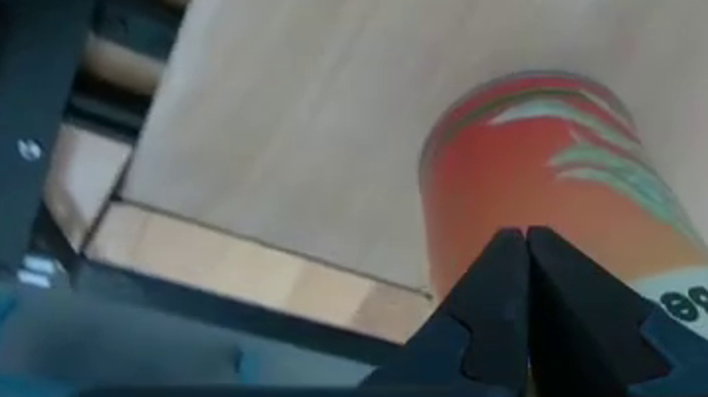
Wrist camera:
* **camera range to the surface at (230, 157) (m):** 0.189
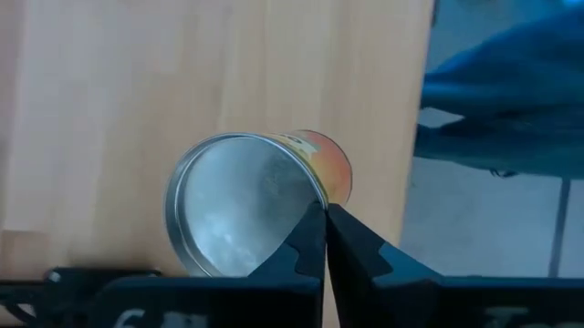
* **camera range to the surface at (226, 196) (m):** 0.132
